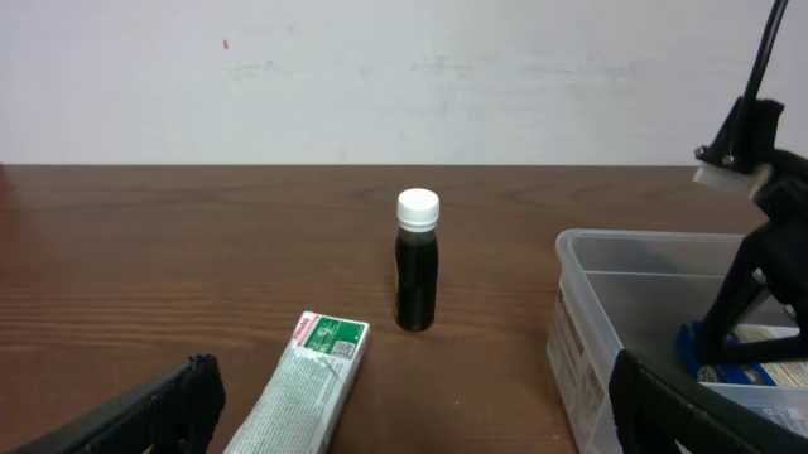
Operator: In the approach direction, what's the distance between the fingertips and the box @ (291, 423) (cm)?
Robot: 8.9cm
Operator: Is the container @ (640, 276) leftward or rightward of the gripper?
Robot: right
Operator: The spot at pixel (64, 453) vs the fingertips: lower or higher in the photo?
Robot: lower
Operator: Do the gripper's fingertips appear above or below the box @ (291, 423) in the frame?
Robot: above
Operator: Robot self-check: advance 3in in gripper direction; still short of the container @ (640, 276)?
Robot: yes
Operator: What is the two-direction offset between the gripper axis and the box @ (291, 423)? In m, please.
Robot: 0.066m left and 0.130m down
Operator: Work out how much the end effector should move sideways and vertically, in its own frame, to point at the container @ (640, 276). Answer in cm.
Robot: 16.8cm right and 8.8cm down
